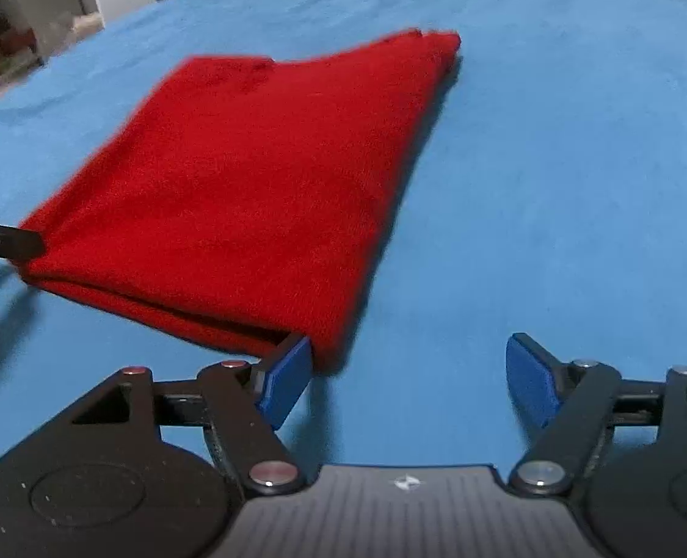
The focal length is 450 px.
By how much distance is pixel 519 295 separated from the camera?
0.196 m

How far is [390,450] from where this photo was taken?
15.3 cm

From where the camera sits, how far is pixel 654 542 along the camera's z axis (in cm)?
4.0

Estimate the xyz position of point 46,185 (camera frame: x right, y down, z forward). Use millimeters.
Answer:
(-291, -84, 367)

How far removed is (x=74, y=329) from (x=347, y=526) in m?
0.229

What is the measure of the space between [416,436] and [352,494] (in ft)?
0.335

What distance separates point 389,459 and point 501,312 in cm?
8.2

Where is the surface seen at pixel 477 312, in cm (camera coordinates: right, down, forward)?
(5.8, 1.5, 19.3)

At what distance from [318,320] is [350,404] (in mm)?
34

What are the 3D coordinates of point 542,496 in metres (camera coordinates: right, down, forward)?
(0.027, 0.032, 0.056)

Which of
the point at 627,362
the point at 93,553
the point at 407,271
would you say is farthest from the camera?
the point at 407,271

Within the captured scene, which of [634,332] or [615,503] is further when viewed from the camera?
[634,332]

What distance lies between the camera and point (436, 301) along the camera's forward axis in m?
0.200

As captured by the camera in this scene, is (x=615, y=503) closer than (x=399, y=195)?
Yes

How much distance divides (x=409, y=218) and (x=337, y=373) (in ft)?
0.346

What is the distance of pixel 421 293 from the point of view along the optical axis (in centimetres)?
20.5

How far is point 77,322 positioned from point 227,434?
202 millimetres

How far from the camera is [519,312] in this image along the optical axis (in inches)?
7.43

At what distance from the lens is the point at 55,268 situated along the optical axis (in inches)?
9.15

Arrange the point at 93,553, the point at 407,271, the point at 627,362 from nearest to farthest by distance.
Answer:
1. the point at 93,553
2. the point at 627,362
3. the point at 407,271

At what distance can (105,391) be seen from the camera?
0.087 m

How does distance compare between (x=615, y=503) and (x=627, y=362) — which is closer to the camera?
(x=615, y=503)

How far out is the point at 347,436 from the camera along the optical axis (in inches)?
6.29
